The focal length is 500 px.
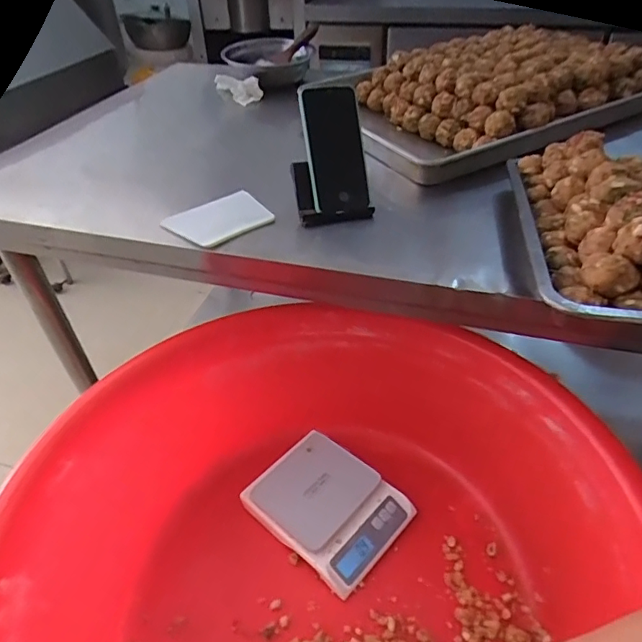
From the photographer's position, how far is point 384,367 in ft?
2.42

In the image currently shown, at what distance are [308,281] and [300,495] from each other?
28.6cm

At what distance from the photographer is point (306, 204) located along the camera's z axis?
661mm

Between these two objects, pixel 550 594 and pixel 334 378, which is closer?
pixel 550 594

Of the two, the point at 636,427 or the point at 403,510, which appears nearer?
the point at 403,510

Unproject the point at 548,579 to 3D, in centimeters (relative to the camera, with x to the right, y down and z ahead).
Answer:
(26.4, 29.9, 58.3)

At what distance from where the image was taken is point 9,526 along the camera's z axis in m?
0.48

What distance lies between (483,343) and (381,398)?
174mm

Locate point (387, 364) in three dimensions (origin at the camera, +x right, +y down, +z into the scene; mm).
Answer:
(97, 64, 736)

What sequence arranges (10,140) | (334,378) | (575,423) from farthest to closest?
(10,140)
(334,378)
(575,423)

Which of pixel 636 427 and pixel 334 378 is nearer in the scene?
pixel 334 378

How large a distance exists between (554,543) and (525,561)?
4.9 cm

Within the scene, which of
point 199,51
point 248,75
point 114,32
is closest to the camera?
point 248,75

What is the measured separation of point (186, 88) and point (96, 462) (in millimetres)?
696

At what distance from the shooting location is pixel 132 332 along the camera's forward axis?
5.745 ft

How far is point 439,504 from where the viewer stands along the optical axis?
69.5 centimetres

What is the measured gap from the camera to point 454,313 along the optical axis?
591mm

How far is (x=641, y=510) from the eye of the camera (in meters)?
0.48

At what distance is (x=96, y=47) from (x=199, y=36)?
34.4 centimetres

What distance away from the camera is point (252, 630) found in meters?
0.58

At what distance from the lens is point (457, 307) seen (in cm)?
58.2

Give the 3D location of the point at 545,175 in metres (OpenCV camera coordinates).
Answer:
(0.309, -0.200, 0.692)

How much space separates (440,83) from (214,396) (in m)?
0.62
